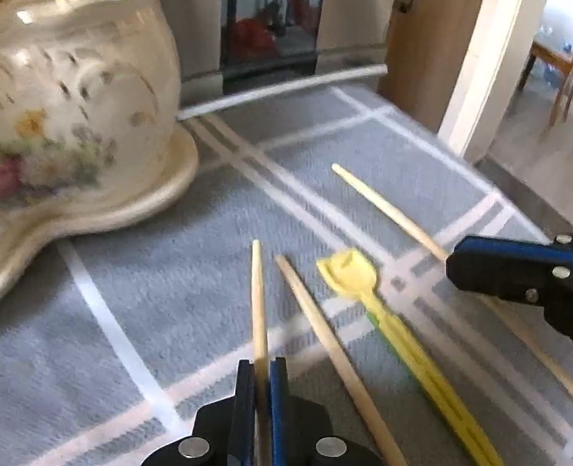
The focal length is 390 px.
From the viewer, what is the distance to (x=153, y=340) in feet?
0.47

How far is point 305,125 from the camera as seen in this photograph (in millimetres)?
271

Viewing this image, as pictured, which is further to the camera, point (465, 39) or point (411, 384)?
point (465, 39)

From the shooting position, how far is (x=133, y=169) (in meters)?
0.15

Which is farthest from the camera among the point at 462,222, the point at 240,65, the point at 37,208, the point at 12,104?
the point at 240,65

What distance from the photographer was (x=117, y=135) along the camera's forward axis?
0.434ft

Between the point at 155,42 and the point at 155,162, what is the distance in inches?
2.15

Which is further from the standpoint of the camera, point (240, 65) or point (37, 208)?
point (240, 65)

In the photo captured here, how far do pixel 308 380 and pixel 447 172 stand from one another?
186 millimetres

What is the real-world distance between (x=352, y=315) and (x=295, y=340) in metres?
0.03

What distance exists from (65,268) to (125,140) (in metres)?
0.07

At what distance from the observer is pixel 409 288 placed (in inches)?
7.07

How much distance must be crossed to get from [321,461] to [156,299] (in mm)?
112

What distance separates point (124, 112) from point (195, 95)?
41.6 cm

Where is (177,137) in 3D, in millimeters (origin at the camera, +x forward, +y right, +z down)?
(201, -59, -53)

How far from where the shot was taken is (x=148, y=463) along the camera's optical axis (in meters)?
0.07

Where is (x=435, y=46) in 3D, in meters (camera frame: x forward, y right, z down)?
(0.840, 0.378, -0.478)

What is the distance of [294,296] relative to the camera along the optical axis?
169mm

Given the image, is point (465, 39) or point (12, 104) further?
point (465, 39)

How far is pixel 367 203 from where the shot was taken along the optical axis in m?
0.22

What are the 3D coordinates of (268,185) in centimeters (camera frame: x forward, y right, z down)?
(22.0, -1.0, -2.7)

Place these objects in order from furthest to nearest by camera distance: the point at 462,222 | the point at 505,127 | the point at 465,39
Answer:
1. the point at 505,127
2. the point at 465,39
3. the point at 462,222

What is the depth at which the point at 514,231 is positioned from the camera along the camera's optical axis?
0.733 ft
